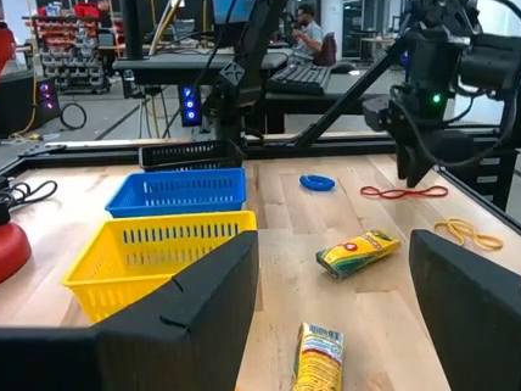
- the yellow packet @ (320, 341) vertical offset from gripper line, gripper frame: down: 156 millimeters
- axial distance tip to the yellow packet @ (320, 341): 132 millimeters
